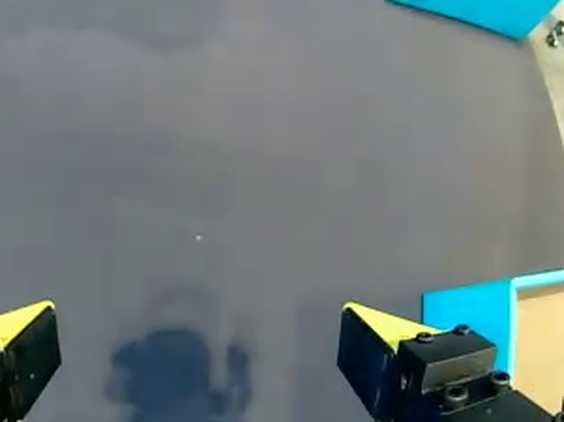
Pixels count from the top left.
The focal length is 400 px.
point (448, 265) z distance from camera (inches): 17.1
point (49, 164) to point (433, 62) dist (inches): 20.0
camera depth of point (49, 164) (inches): 14.0
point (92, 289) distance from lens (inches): 13.4
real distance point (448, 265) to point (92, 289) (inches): 15.2
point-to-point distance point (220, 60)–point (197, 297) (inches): 10.3
